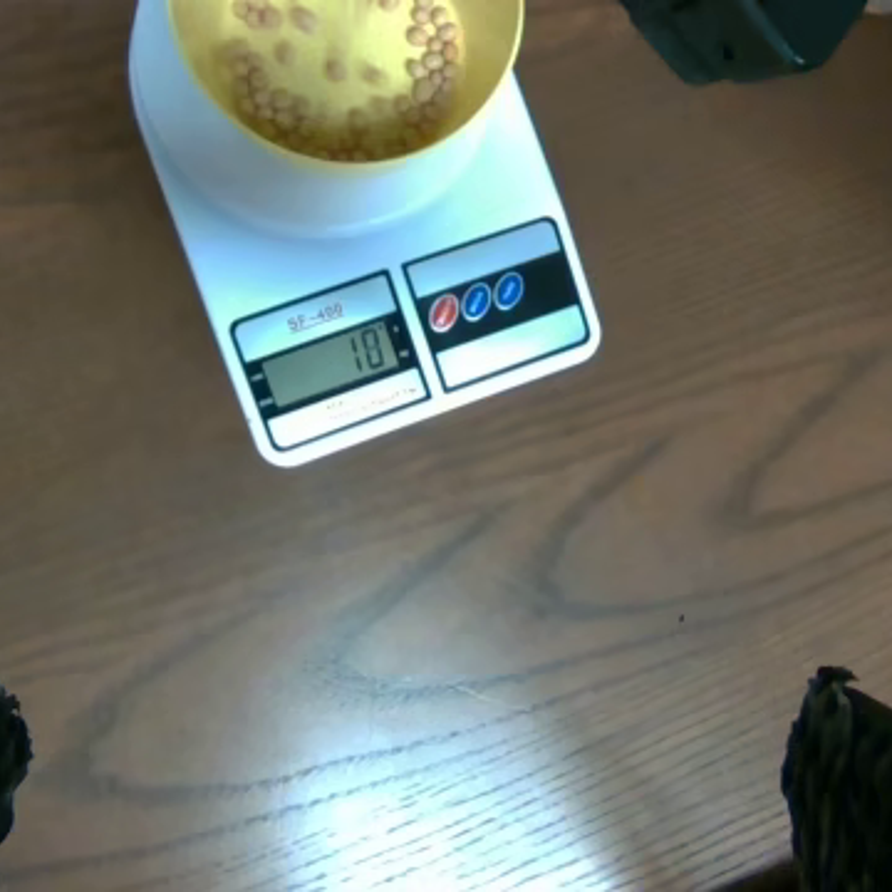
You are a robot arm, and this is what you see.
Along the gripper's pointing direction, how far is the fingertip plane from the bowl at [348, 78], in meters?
Around 0.265 m to go.
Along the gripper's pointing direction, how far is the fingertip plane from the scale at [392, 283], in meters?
Around 0.251 m to go.
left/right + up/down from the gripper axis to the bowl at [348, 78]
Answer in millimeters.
Shift 24 mm to the left and 64 mm up.
